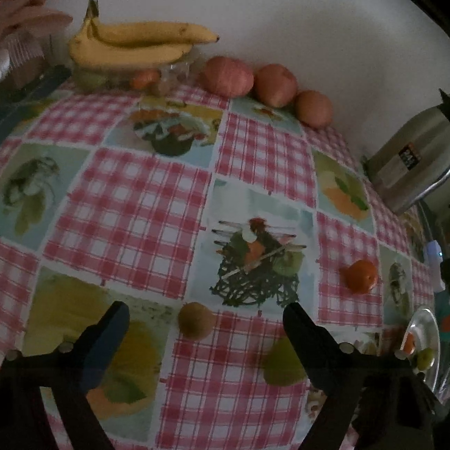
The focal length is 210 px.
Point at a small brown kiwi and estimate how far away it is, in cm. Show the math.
Pixel: (196, 319)
Edge pixels: (178, 313), (212, 330)
Span in the image = sqrt((212 - 178)^2 + (330 - 313)^2) = 38 px
True span ≈ 2.5 cm
Depth = focal length * true span / span in the image = 210 * 2.5 / 38 = 13.8 cm
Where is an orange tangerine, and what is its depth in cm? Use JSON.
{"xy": [359, 275], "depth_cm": 17.1}
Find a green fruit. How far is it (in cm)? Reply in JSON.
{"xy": [284, 363], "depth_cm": 12.3}
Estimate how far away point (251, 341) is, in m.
0.151
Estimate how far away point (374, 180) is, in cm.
28.1
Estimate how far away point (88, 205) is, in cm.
16.2
